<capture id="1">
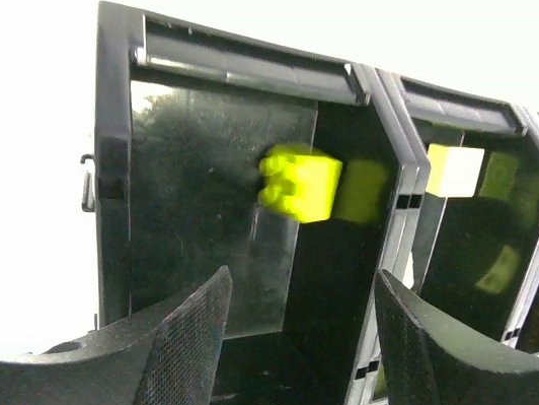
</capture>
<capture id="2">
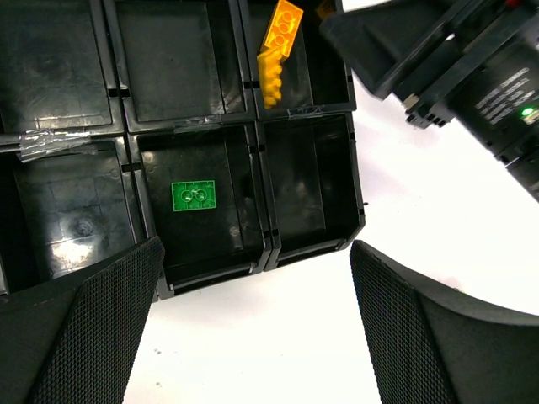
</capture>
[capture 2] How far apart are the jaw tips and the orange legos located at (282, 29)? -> 341 mm
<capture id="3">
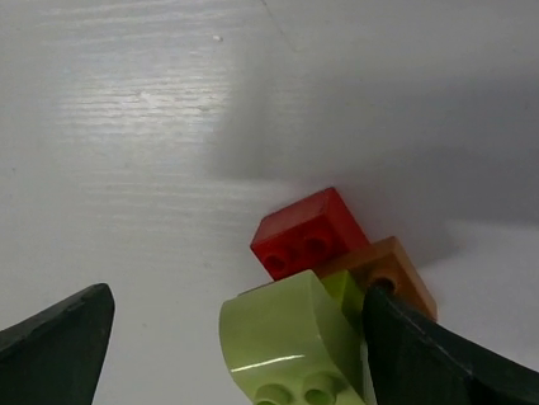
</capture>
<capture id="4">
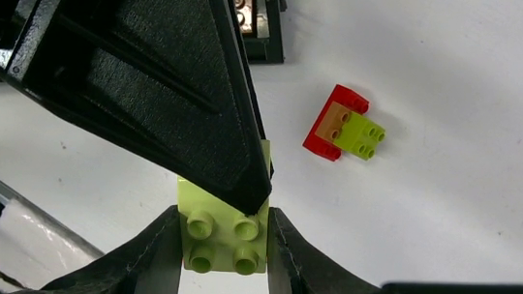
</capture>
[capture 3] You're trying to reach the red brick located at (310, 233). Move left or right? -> Right
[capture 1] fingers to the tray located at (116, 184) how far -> 70 mm
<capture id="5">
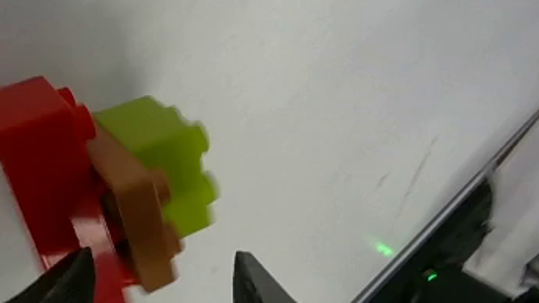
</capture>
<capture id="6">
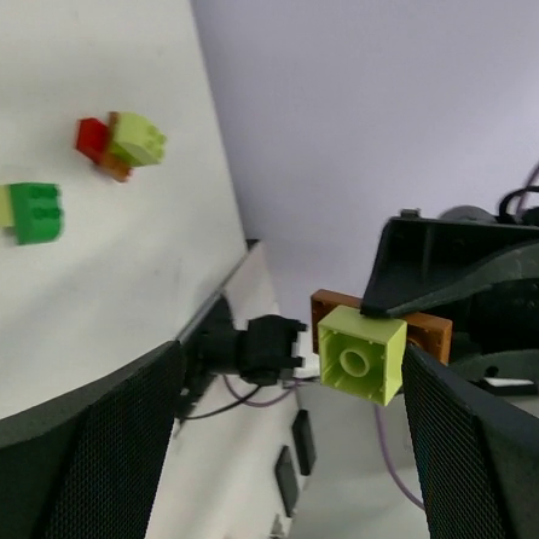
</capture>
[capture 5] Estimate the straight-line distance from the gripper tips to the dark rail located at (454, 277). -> 359 mm
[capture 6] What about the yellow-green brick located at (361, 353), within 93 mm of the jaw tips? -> Yes
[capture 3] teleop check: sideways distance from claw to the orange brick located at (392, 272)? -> Right by 49 mm
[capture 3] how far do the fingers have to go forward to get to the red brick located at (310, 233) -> 24 mm
